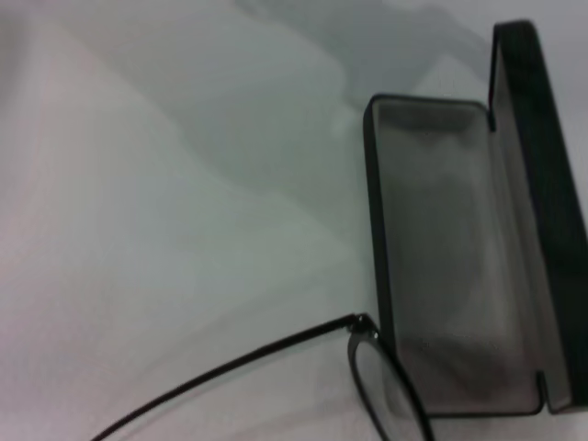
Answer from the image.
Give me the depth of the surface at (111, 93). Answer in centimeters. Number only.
28.1
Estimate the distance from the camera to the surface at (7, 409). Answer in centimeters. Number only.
22.0
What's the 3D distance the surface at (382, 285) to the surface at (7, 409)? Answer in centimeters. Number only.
16.5
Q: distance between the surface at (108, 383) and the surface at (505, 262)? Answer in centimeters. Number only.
19.2
